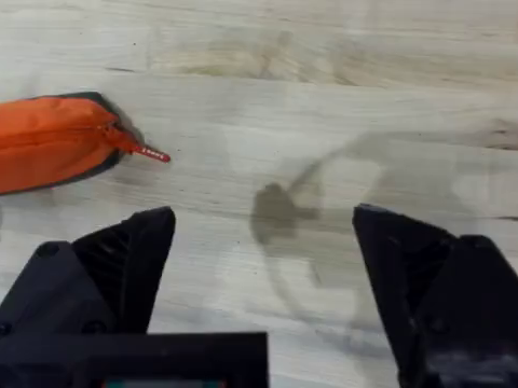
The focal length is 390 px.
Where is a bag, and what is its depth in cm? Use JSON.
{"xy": [25, 144], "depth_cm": 32.4}
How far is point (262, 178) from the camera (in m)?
0.38
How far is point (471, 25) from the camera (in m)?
0.34
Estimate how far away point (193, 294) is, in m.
0.39
